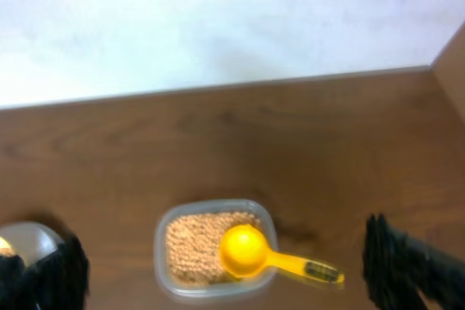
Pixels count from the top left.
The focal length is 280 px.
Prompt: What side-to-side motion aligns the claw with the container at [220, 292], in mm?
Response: Right 6 mm

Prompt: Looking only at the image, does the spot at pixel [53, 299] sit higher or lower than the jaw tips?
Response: Lower

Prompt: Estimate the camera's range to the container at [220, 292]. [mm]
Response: 341 mm

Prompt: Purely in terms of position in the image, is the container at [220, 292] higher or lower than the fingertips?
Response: Lower

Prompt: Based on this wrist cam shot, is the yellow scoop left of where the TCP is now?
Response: No

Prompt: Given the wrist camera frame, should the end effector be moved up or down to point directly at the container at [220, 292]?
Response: Down

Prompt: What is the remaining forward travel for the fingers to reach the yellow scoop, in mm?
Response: 214 mm

